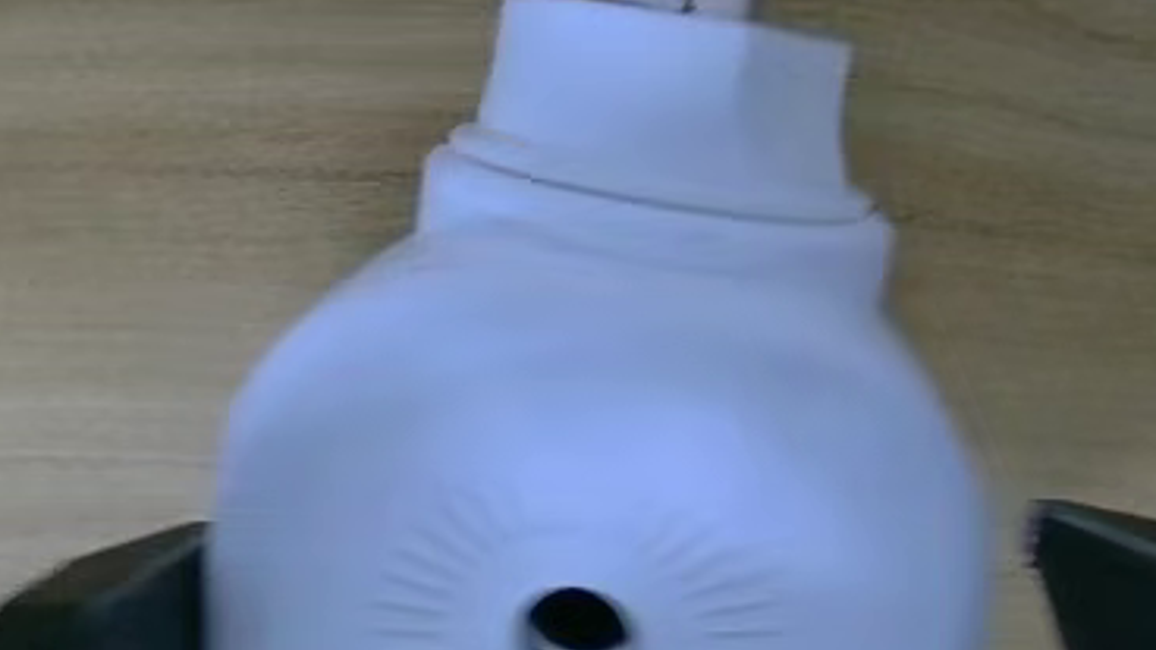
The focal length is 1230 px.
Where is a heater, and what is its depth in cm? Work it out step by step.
Location: (595, 623)
Endpoints: (296, 326), (946, 419)
Size in the image = √((946 − 296)² + (419 − 326)²) = 657 px
Real size ≈ 4.6 cm
Depth = focal length × real size ÷ size in the image = 1230 × 4.6 ÷ 657 = 8.6 cm
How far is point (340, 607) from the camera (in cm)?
8.8
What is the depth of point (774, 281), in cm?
8.4
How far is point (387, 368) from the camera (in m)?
0.08
